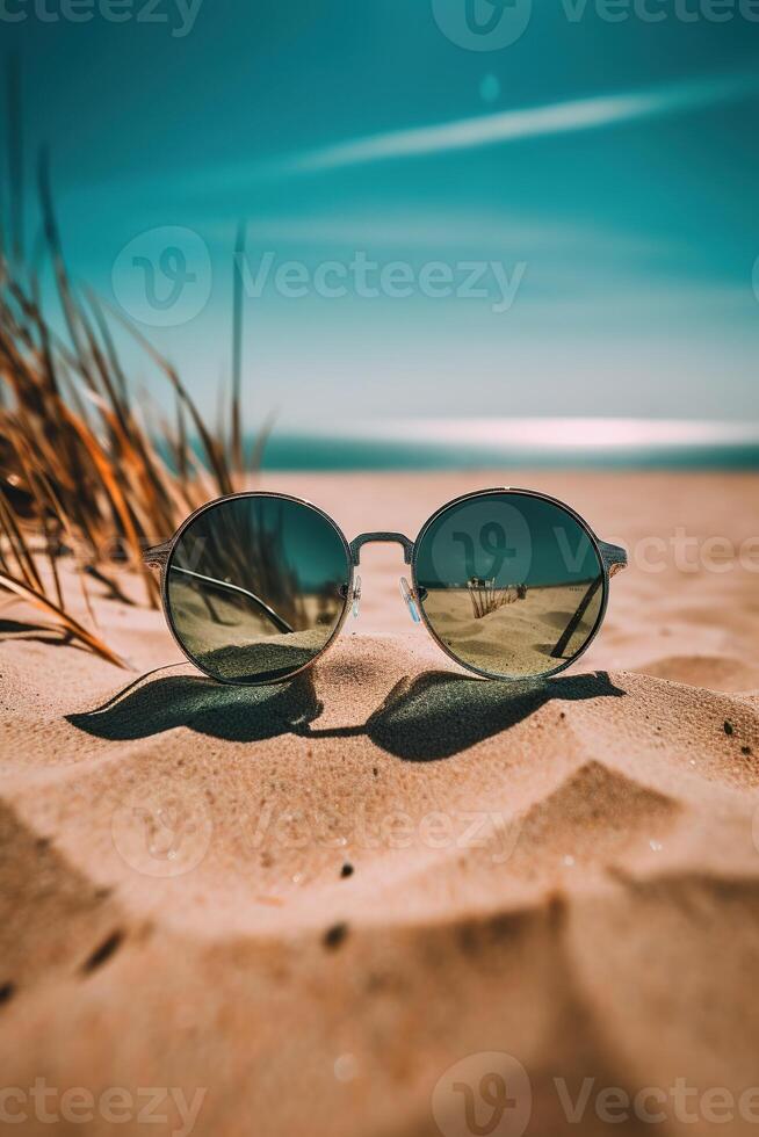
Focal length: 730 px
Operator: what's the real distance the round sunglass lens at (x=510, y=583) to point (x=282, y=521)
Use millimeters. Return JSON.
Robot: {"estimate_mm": 72}
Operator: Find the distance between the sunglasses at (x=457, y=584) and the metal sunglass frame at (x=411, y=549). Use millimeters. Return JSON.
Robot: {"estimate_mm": 18}
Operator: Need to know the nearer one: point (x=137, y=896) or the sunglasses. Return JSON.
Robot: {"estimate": "point (x=137, y=896)"}
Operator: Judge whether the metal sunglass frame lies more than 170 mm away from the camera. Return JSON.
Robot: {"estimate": true}
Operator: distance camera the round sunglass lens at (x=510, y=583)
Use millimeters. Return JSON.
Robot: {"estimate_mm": 218}
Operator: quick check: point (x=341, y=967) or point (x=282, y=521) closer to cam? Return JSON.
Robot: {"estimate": "point (x=341, y=967)"}
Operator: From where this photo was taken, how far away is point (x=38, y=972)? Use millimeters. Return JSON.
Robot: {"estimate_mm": 119}
